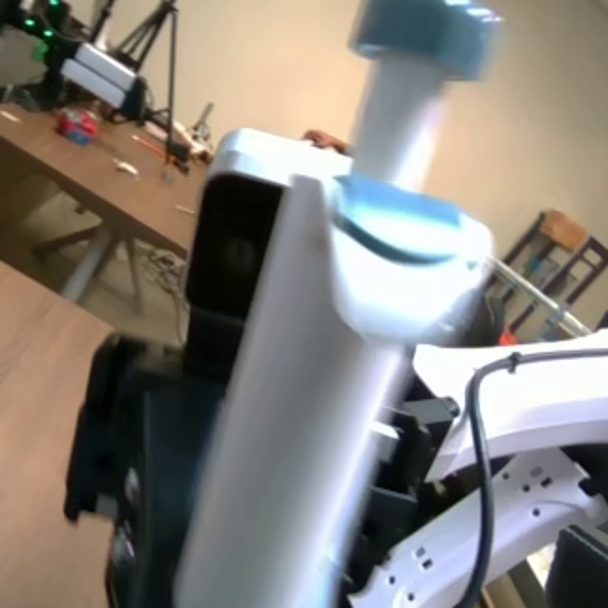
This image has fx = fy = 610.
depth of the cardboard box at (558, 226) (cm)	406
